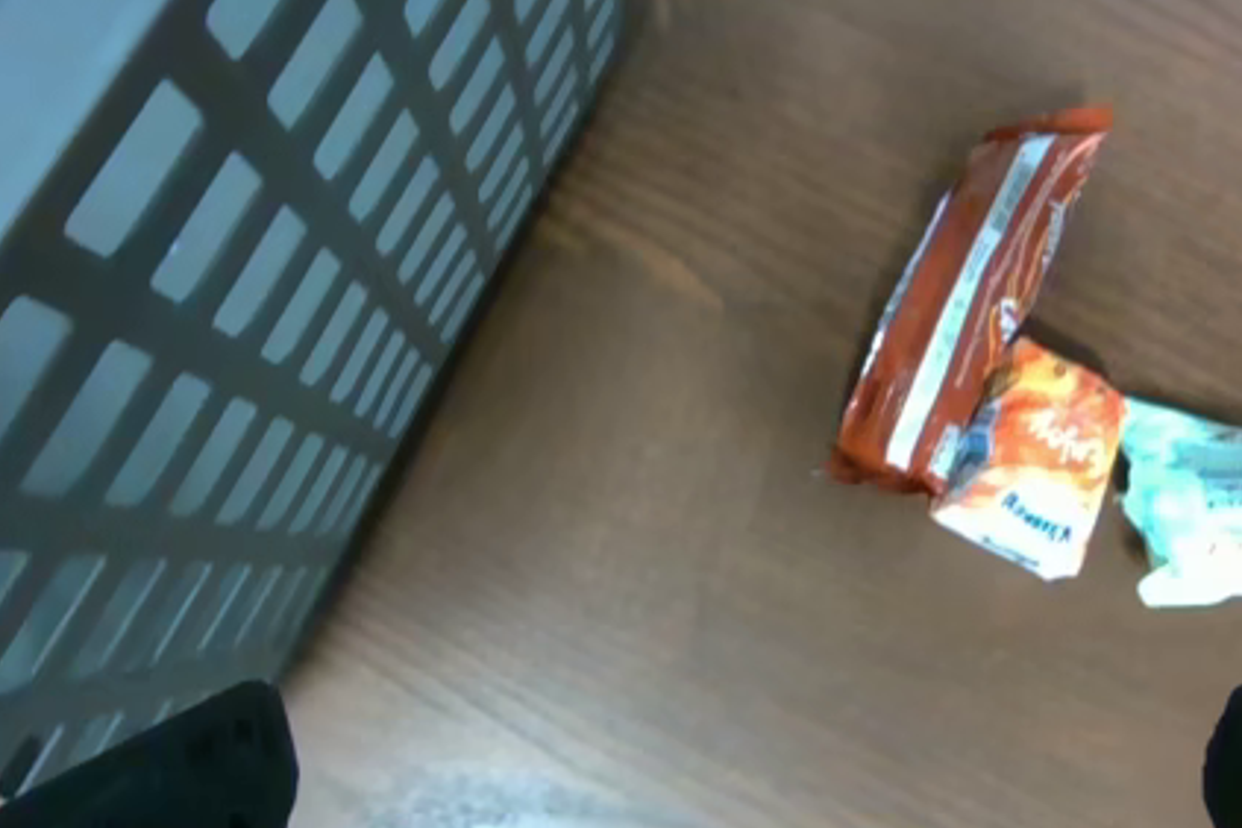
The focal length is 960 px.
Input: If you cropped rows off the bottom of the photo one at a time, which of the orange packet at <1026, 488> or the orange-brown packet at <961, 300> would disappear first?
Output: The orange packet.
Input: If the orange-brown packet at <961, 300> were pushed sideways toward the image's middle, would it go right or left?
Output: Left.
Input: Looking from the bottom of the picture upward, is the orange-brown packet at <961, 300> seen later than the orange packet at <1026, 488>?
Output: Yes.
